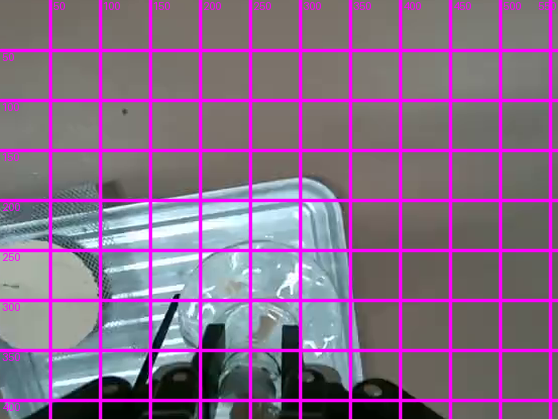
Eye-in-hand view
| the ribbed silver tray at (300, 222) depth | 26.3 cm |
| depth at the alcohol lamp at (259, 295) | 17.6 cm |
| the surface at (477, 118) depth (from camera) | 25.3 cm |
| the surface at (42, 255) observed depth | 25.8 cm |
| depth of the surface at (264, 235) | 26.5 cm |
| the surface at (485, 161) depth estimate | 25.9 cm |
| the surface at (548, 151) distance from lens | 25.7 cm |
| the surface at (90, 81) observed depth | 24.9 cm |
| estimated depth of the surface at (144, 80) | 24.9 cm |
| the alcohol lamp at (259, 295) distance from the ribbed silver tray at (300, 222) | 9.5 cm |
